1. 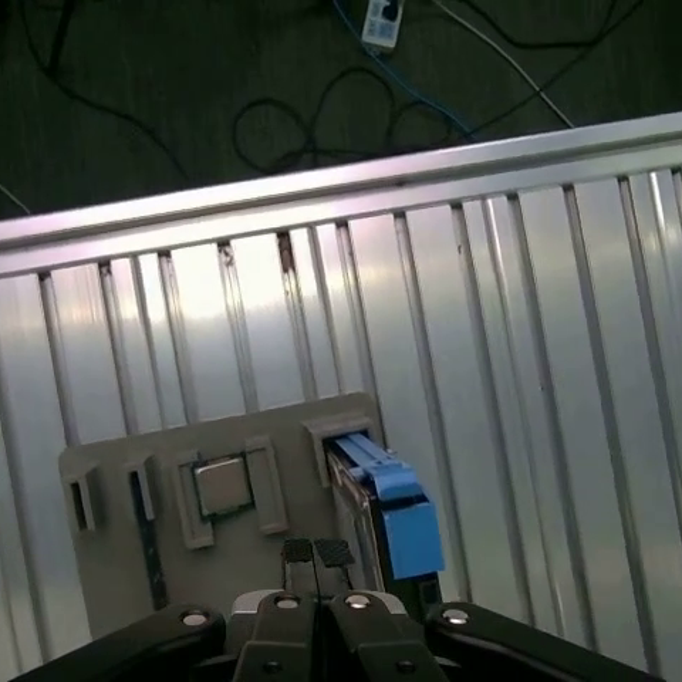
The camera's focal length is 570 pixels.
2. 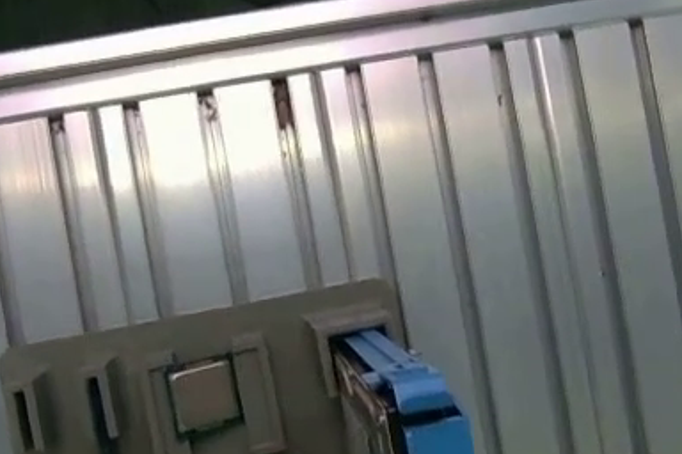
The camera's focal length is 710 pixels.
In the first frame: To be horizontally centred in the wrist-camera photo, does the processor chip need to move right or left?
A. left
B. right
B. right

